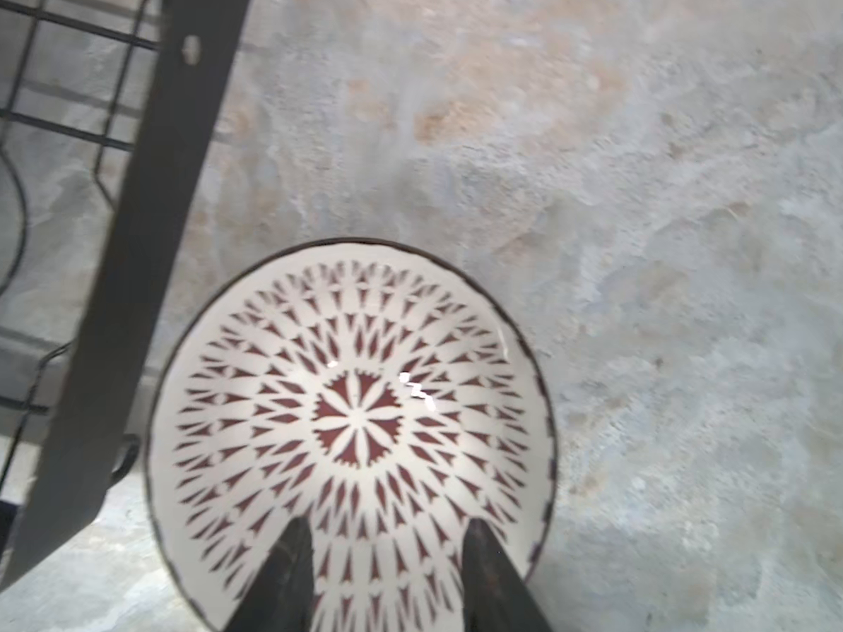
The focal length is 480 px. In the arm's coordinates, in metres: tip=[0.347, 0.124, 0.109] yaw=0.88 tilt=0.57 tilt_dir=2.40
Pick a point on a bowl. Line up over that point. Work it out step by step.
Bowl: pixel (352, 438)
Going straight down, the gripper lands at: (387, 444)
Offset right in the picture ≈ -0.013 m
Offset up in the picture ≈ 0.002 m
Picture right, in the arm's axes = (cos(yaw), sin(yaw)) = (cos(0.88), sin(0.88)) = (0.637, 0.771)
Picture up, in the arm's axes = (-sin(yaw), cos(yaw)) = (-0.771, 0.637)
Move = offset right × picture right + offset up × picture up = -0.013 × (0.637, 0.771) + 0.002 × (-0.771, 0.637) = (-0.010, -0.009) m
Goal = tip + move = (0.347, 0.124) + (-0.010, -0.009) = (0.337, 0.115) m
Length of the move = √((-0.010)² + (-0.009)²) = 0.013 m
Already lined up (within 0.02 m)? 0.013 < 0.02, so yes
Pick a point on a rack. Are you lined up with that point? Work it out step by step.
Rack: pixel (155, 217)
Going straight down, the gripper lands at: (387, 444)
Offset right in the picture ≈ -0.078 m
Offset up in the picture ≈ 0.073 m
Picture right, in the arm's axes = (cos(yaw), sin(yaw)) = (cos(0.88), sin(0.88)) = (0.637, 0.771)
Picture up, in the arm's axes = (-sin(yaw), cos(yaw)) = (-0.771, 0.637)
Move = offset right × picture right + offset up × picture up = -0.078 × (0.637, 0.771) + 0.073 × (-0.771, 0.637) = (-0.106, -0.014) m
Goal = tip + move = (0.347, 0.124) + (-0.106, -0.014) = (0.241, 0.110) m
Length of the move = √((-0.106)² + (-0.014)²) = 0.107 m
Lined up (within 0.02 m)? 0.107 ≥ 0.02, so no
